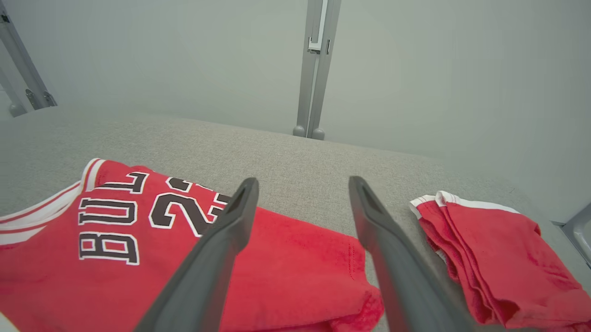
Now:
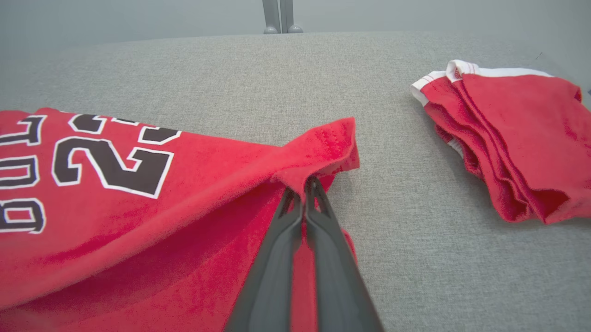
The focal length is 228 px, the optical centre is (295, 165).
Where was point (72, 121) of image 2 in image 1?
[168, 181]
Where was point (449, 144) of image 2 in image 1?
[437, 253]
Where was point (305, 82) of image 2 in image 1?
[329, 182]
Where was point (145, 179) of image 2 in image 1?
hidden
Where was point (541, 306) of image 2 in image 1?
out of view
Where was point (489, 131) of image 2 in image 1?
[465, 249]
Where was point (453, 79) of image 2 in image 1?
[440, 204]
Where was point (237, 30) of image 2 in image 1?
[272, 122]
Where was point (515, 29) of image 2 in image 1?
[500, 161]
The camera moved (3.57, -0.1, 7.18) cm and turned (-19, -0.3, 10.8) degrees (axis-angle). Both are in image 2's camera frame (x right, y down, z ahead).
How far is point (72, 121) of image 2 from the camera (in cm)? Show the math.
Same point in image 1: (168, 181)
Lens distortion: too large to triangulate
Estimated depth ≈ 16.8 cm
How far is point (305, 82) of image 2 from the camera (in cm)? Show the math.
Same point in image 1: (329, 182)
Lens distortion: small
Corrected for the turn = (329, 182) rotated by (19, 0.3, -10.8) degrees = (327, 98)
Disparity in x = 327 - 305 = 22 px
Pixels from centre = 327 - 295 = 32 px
Depth = (focal length · move right - pixels from centre · move ahead) / disparity = (228 · 3.57 - 32 · 7.18) / 22 = (813.96 - 229.76) / 22 = 584.2 / 22 = 26.6 cm
